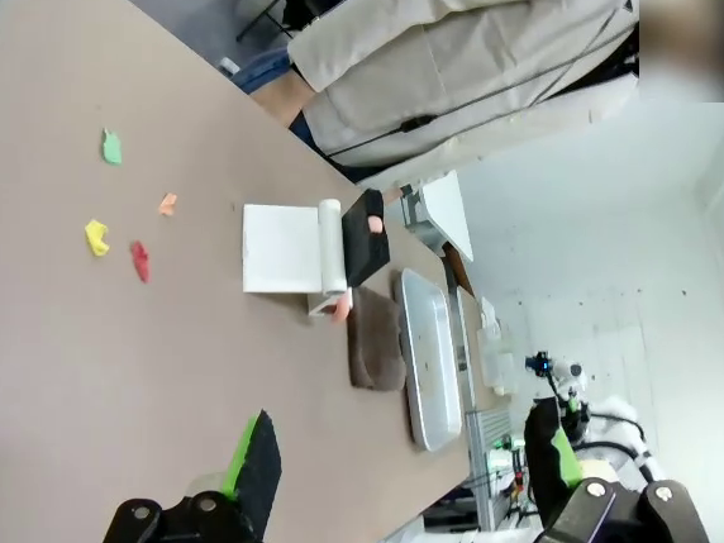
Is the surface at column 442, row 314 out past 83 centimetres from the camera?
yes
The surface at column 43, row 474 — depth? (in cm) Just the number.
22.9
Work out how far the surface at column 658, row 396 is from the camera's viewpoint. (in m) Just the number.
3.094
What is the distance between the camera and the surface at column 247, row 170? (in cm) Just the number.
52.8
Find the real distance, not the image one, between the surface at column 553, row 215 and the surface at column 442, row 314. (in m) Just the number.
3.153
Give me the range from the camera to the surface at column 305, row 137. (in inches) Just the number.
31.9
